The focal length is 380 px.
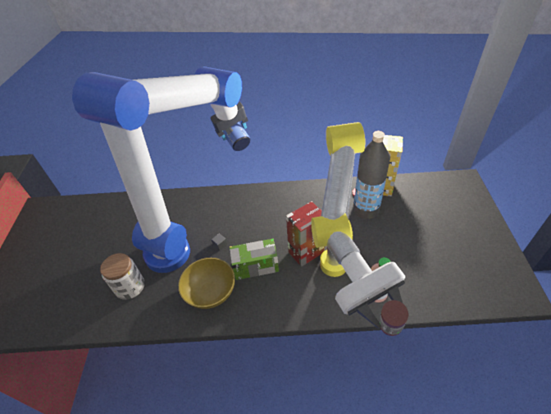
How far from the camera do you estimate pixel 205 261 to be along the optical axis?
3.685 feet

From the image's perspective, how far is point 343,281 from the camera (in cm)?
110.6

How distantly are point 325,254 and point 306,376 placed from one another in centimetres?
76.4

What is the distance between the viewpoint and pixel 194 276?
1122 mm

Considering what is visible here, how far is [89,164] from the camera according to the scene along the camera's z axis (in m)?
2.642

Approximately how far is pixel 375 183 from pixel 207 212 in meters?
0.567

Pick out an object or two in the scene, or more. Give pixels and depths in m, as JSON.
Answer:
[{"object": "can", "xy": [237, 137], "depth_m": 1.362}, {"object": "box", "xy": [254, 259], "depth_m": 1.081}, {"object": "jar", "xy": [122, 276], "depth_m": 1.037}]

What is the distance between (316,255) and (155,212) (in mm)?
480

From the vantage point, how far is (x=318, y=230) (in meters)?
0.743

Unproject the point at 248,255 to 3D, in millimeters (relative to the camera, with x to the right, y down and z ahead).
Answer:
(-76, 139, 1089)

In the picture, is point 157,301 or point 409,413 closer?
point 157,301

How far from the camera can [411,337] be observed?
1708 mm

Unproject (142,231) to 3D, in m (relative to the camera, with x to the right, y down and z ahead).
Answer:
(-0.381, 0.069, 1.102)

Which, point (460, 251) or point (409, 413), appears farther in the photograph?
point (409, 413)

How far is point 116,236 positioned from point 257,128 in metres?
1.716

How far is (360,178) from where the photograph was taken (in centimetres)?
114.9

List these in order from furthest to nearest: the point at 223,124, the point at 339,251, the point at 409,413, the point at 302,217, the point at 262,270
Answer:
the point at 409,413 → the point at 223,124 → the point at 262,270 → the point at 302,217 → the point at 339,251

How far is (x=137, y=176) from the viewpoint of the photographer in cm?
93.5
